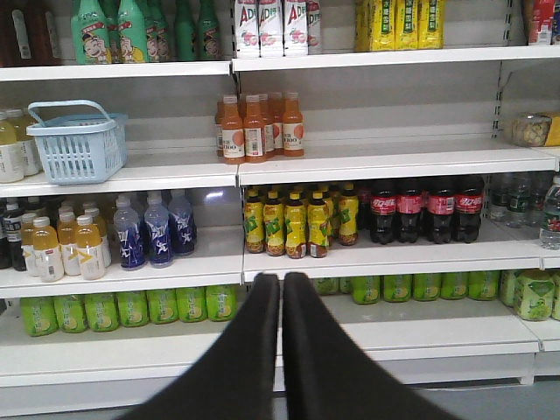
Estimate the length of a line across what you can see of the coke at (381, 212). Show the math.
True size ≈ 6.3 cm
Edge pixels: (371, 212), (395, 212)
Apparent size = 395 - 371 = 24 px
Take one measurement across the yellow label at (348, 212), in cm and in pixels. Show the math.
True size ≈ 10.6 cm
Edge pixels: (348, 197), (348, 235)
Apparent size = 235 - 197 = 38 px
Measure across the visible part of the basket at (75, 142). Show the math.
True size ≈ 24.1 cm
Edge pixels: (36, 142), (124, 142)
Apparent size = 124 - 36 = 88 px
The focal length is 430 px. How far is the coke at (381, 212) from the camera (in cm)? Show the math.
Depth = focal length × true size / apparent size = 430 × 6.3 / 24 = 112.9 cm
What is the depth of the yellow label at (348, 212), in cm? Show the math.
Depth = focal length × true size / apparent size = 430 × 10.6 / 38 = 119.9 cm
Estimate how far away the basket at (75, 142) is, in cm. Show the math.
Depth = focal length × true size / apparent size = 430 × 24.1 / 88 = 117.8 cm
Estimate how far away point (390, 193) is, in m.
1.144
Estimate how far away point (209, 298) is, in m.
1.450
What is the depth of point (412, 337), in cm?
116.9
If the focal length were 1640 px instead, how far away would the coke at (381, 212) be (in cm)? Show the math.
Depth = focal length × true size / apparent size = 1640 × 6.3 / 24 = 430.5 cm
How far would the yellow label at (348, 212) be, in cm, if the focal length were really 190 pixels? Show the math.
Depth = focal length × true size / apparent size = 190 × 10.6 / 38 = 53.0 cm
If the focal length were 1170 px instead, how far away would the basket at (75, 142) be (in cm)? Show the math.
Depth = focal length × true size / apparent size = 1170 × 24.1 / 88 = 320.4 cm
